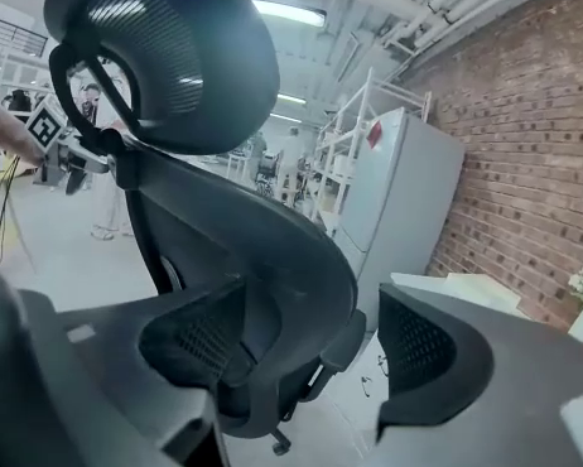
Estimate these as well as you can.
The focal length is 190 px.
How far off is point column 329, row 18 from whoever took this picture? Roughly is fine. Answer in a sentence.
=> It's about 134 centimetres away.
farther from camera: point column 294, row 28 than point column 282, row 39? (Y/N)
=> N
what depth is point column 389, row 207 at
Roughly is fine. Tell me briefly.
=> Roughly 100 centimetres from the viewpoint.
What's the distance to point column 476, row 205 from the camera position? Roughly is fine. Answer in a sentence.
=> I'd estimate 85 centimetres.
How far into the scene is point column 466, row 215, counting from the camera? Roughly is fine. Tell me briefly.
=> Roughly 93 centimetres.
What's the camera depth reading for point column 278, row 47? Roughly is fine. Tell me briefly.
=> Somewhere near 232 centimetres.
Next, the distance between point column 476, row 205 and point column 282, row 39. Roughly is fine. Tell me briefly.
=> 343 centimetres or so.
